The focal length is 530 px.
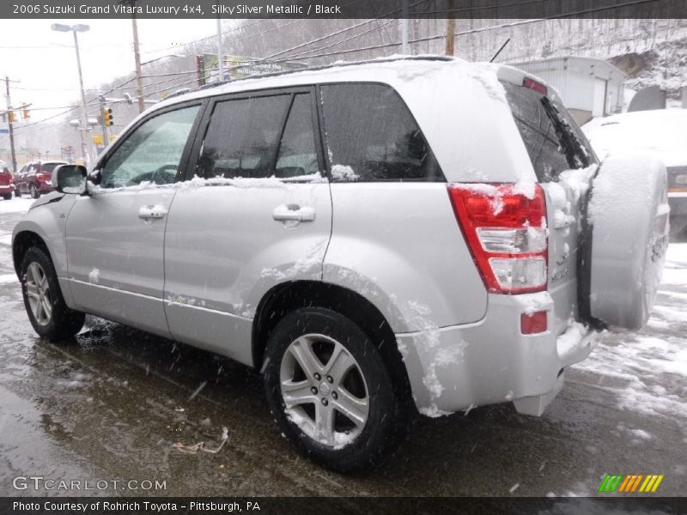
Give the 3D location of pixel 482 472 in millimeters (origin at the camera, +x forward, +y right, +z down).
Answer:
(2564, 668, 1036)

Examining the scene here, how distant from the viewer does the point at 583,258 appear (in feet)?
8.06

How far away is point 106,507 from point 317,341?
1168 mm

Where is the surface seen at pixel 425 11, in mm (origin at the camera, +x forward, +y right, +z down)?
(17797, 2740, -8220)

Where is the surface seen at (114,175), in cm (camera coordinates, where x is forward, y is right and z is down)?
(374, -161, -58)

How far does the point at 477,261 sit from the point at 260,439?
5.13ft

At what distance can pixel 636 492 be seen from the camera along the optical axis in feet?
7.86

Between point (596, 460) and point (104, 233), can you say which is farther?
point (104, 233)

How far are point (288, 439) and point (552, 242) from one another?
1.62m

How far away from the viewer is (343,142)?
8.29 feet

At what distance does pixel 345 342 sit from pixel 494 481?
967 millimetres

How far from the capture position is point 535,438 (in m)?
2.87

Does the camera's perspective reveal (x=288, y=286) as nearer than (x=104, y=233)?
Yes

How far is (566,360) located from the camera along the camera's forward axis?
2.24 meters

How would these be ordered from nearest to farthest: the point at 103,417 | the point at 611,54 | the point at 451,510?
the point at 451,510
the point at 103,417
the point at 611,54

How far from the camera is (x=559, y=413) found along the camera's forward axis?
10.3ft

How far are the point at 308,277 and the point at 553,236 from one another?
1.06m

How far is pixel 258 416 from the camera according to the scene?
3.12 meters

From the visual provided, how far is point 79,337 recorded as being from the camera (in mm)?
4625

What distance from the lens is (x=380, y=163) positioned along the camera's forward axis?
7.82 ft

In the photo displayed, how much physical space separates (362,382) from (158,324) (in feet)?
5.07

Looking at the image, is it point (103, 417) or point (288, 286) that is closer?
point (288, 286)

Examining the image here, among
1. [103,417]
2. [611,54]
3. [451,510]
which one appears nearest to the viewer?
[451,510]
